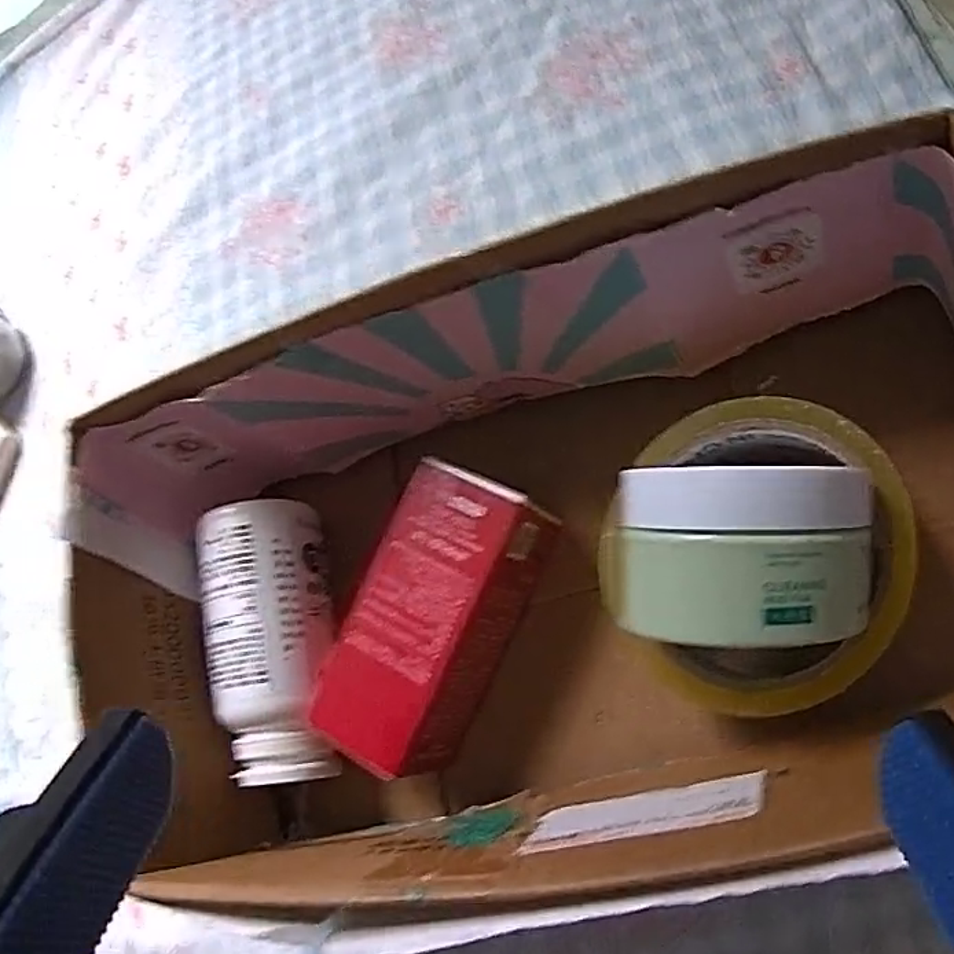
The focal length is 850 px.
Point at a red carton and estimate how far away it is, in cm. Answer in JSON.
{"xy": [439, 617], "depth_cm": 27.2}
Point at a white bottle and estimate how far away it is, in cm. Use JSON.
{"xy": [260, 608], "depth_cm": 29.3}
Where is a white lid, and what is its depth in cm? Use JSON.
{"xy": [747, 499], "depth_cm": 19.8}
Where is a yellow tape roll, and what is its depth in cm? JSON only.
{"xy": [890, 628], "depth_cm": 21.6}
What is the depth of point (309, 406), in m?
0.289
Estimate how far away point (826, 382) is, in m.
0.274
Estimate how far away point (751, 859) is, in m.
0.163
